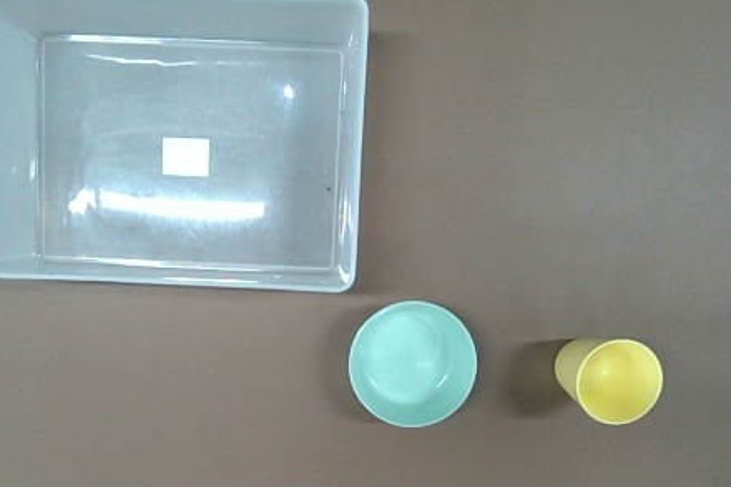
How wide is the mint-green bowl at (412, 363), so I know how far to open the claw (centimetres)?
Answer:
Close to 12.3 cm.
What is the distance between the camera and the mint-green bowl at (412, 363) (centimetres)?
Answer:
Roughly 65.1 cm from the viewpoint.
